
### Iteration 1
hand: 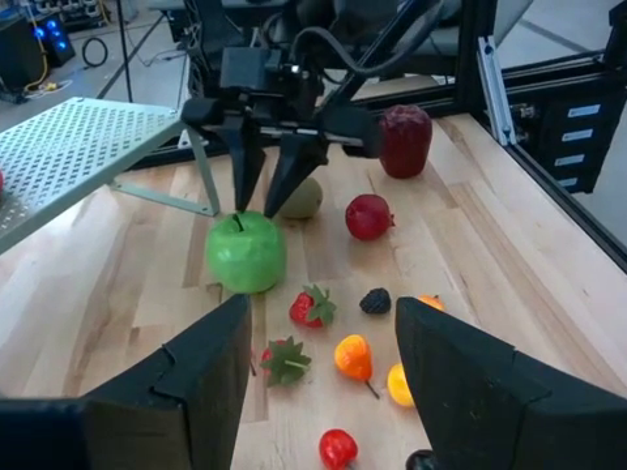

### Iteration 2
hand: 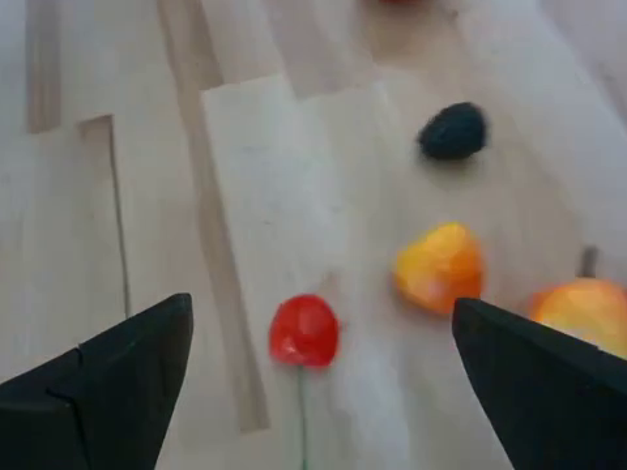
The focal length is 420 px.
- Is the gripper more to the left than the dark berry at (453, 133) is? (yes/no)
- yes
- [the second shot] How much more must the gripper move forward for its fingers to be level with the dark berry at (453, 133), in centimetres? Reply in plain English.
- Along where the gripper points, the separation between its tips and the dark berry at (453, 133) is 7.4 centimeters.
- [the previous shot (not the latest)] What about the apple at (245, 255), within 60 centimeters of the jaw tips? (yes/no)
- yes
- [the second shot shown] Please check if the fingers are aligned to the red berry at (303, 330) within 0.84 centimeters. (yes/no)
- no
